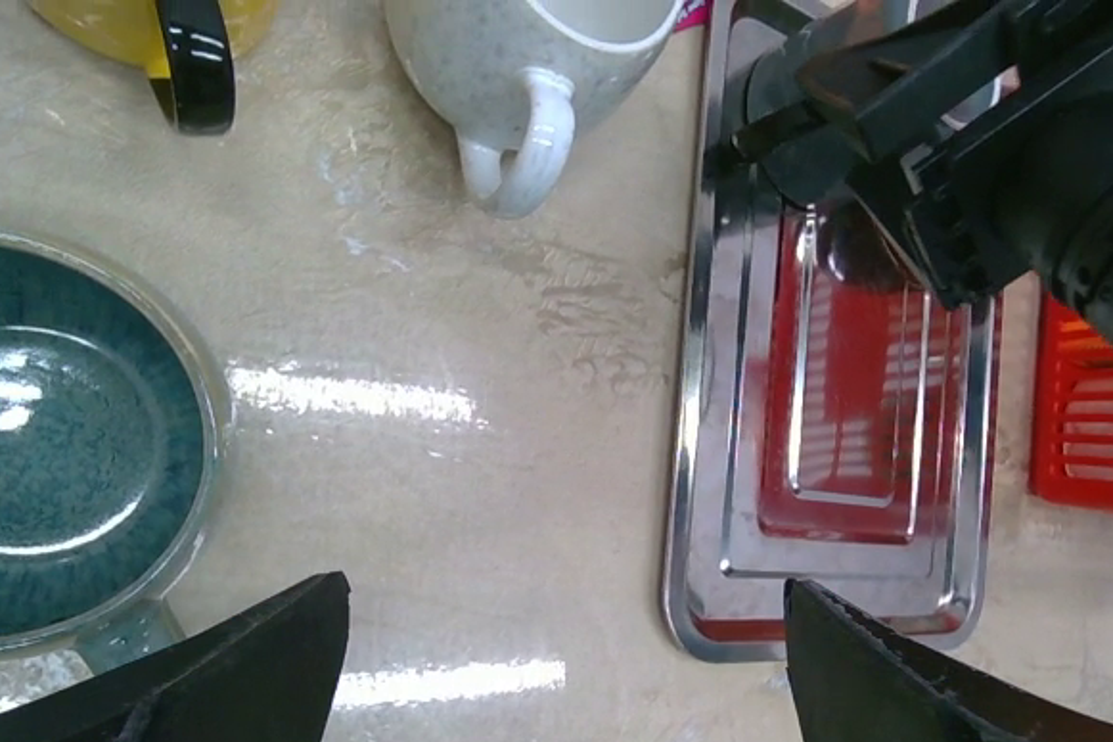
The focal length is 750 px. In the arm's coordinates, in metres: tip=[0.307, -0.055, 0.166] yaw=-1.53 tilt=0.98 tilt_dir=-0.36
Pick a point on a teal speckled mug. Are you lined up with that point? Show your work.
Teal speckled mug: pixel (104, 403)
Going straight down, the gripper lands at: (366, 541)
Error right in the picture ≈ -0.084 m
Error up in the picture ≈ 0.045 m
Picture right, in the arm's axes = (cos(yaw), sin(yaw)) = (cos(-1.53), sin(-1.53)) = (0.041, -0.999)
Picture up, in the arm's axes = (-sin(yaw), cos(yaw)) = (0.999, 0.041)
Move = error right × picture right + error up × picture up = -0.084 × (0.041, -0.999) + 0.045 × (0.999, 0.041) = (0.042, 0.086) m
Target = tip + move = (0.307, -0.055) + (0.042, 0.086) = (0.349, 0.031) m
Distance to move = √(0.042² + 0.086²) = 0.096 m
Lined up (within 0.02 m)? 0.096 ≥ 0.02, so no
